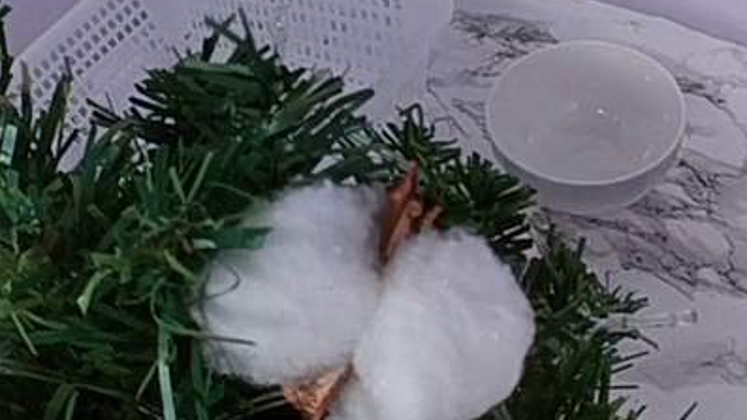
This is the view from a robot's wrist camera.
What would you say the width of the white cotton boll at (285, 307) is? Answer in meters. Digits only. 0.023
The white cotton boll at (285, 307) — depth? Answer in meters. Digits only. 0.080
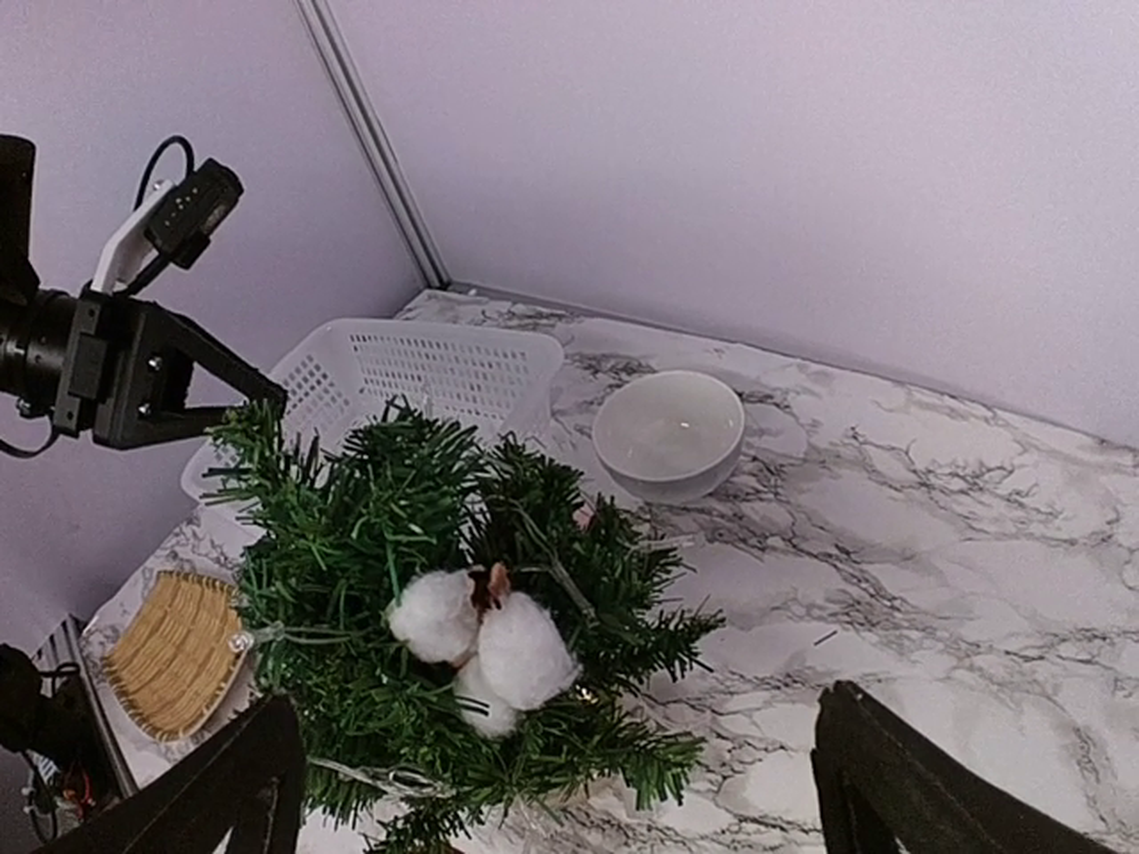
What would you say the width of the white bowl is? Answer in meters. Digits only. 0.116
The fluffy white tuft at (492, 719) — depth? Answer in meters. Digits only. 0.171
